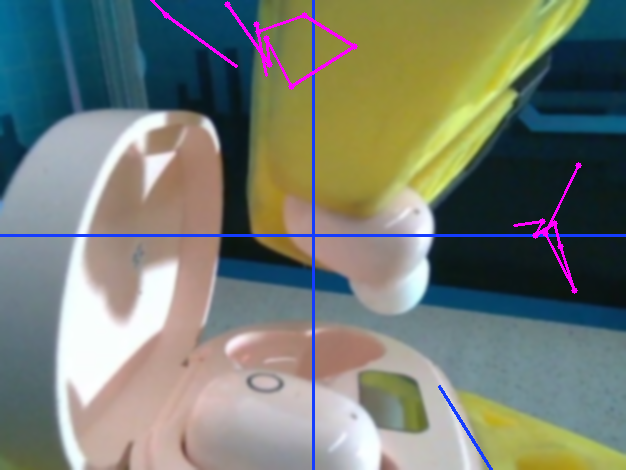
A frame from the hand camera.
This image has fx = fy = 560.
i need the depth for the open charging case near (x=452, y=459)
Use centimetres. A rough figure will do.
6 cm

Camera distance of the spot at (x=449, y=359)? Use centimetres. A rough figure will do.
57 cm

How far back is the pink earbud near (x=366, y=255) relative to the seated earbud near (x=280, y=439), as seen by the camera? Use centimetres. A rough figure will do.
2 cm

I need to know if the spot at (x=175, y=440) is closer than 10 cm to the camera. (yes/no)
Yes

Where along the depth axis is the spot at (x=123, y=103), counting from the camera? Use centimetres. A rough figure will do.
77 cm

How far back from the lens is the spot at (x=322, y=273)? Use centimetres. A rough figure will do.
77 cm

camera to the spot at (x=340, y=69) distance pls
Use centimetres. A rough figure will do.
7 cm

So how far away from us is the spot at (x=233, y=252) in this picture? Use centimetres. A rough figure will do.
84 cm

